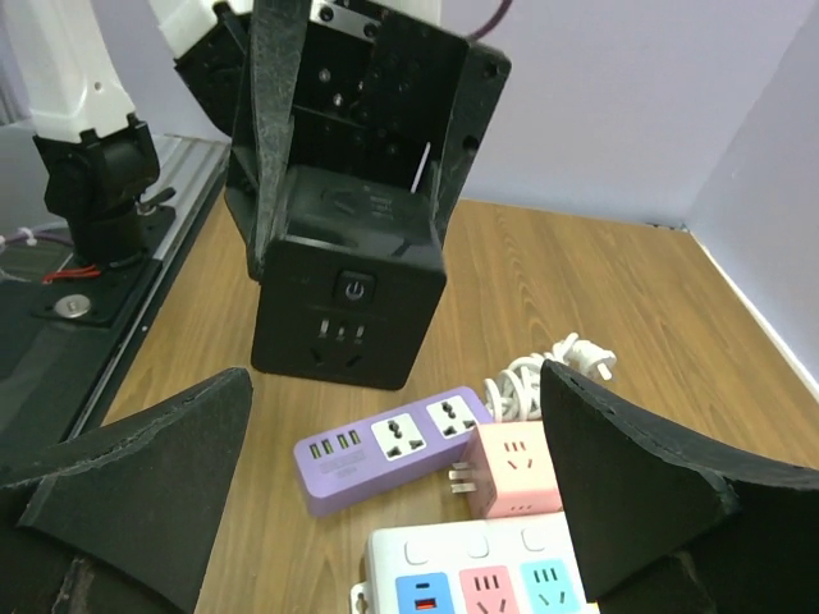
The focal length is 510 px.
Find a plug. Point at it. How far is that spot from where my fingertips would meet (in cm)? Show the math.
Where the fingertips would meet: at (394, 376), depth ≈ 14.9 cm
Plug: at (504, 472), depth ≈ 34.9 cm
Ahead = object depth - fingertip depth = 34.9 - 14.9 = 20.0 cm
Right of the fingertips ≈ 6.9 cm
Down from the fingertips ≈ 9.3 cm
Straight-line distance = sqrt(ahead^2 + right^2 + down^2) = sqrt(20.0^2 + 6.9^2 + 9.3^2) = 23.1 cm
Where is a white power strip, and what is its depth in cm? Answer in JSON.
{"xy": [504, 566], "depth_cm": 33.2}
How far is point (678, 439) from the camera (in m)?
0.09
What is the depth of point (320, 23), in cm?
22.3
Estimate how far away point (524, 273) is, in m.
0.63
